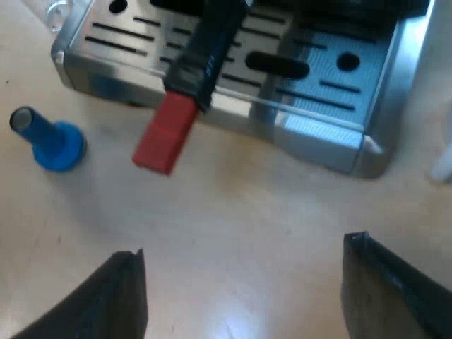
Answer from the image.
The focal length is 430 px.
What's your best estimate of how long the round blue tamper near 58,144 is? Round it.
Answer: The real-world length of the round blue tamper near 58,144 comes to approximately 3 in.
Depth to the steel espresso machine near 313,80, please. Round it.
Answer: The depth at the steel espresso machine near 313,80 is 14 in.
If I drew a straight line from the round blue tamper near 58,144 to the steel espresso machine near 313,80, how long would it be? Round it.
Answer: The round blue tamper near 58,144 and the steel espresso machine near 313,80 are 10 in apart.
